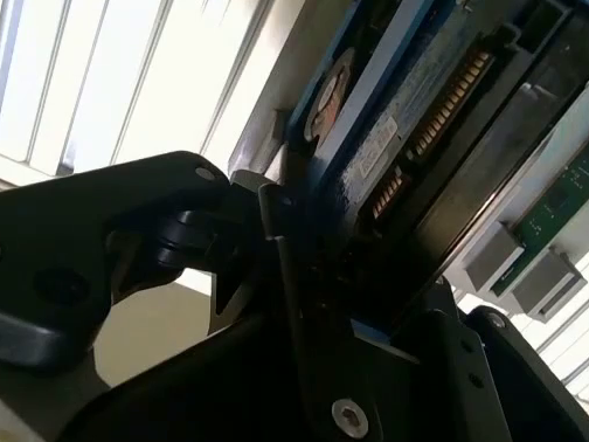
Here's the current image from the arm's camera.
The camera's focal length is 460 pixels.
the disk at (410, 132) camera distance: 10.6 cm
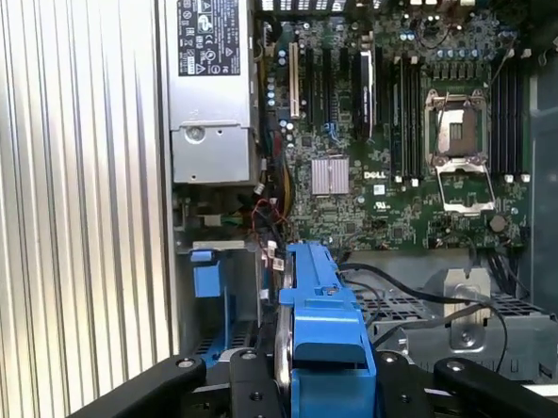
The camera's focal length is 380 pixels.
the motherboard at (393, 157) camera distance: 45.6 cm
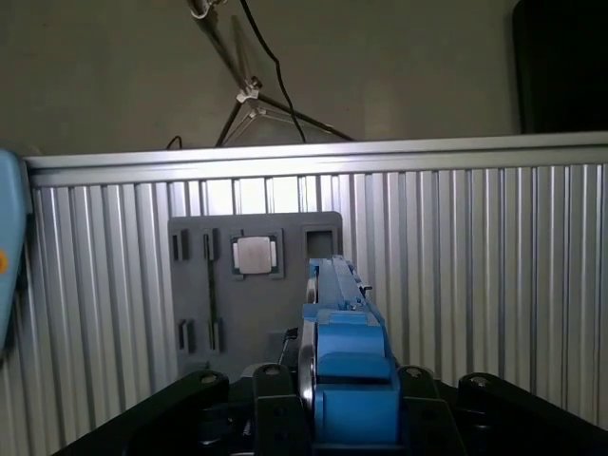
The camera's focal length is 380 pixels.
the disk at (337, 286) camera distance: 17.0 cm
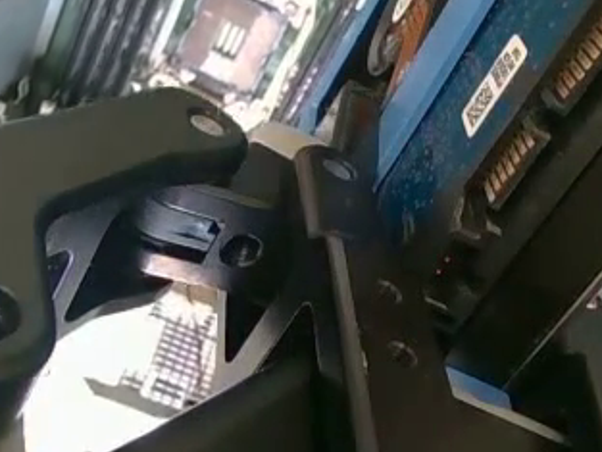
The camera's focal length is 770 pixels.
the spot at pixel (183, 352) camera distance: 61.0 cm
